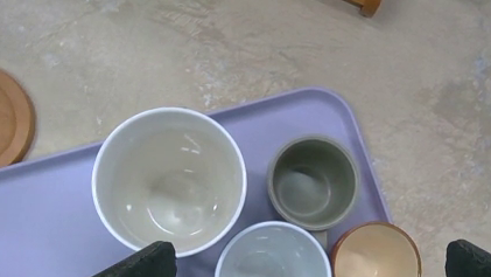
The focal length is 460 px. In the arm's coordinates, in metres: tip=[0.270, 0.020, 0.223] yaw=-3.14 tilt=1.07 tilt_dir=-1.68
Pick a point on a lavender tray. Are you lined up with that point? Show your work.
Lavender tray: at (23, 235)
Where the gripper would land if it went straight down: (261, 266)
Gap right in the picture ≈ -0.168 m
Gap up in the picture ≈ 0.021 m
Picture right, in the arm's axes = (cos(yaw), sin(yaw)) = (cos(-3.14), sin(-3.14)) = (-1.000, -0.002)
Picture up, in the arm's axes = (-sin(yaw), cos(yaw)) = (0.002, -1.000)
Move = gap right × picture right + gap up × picture up = -0.168 × (-1.000, -0.002) + 0.021 × (0.002, -1.000) = (0.168, -0.021) m
New position = tip + move = (0.270, 0.020) + (0.168, -0.021) = (0.438, -0.001) m
Distance to move = √(0.168² + (-0.021)²) = 0.169 m
Lined up (within 0.02 m)? 0.169 ≥ 0.02, so no
